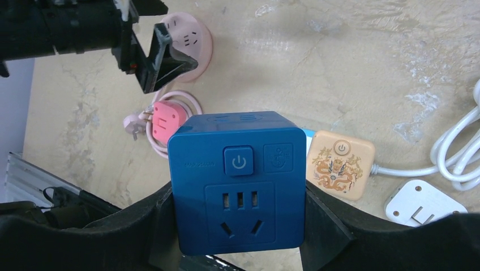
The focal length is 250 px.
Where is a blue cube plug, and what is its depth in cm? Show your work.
Location: (237, 152)
Edges: (172, 186), (305, 178)
Apparent span = √((305 - 172)² + (186 - 178)²) = 133 px
Real span ≈ 5.8 cm
Depth = focal length · real span / apparent span = 250 · 5.8 / 133 = 10.9 cm
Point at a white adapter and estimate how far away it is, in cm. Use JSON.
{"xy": [419, 204], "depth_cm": 26.2}
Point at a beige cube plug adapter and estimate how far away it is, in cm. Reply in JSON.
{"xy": [341, 156], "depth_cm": 22.3}
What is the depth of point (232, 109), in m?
0.365
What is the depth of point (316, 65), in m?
0.318
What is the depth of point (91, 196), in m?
0.486
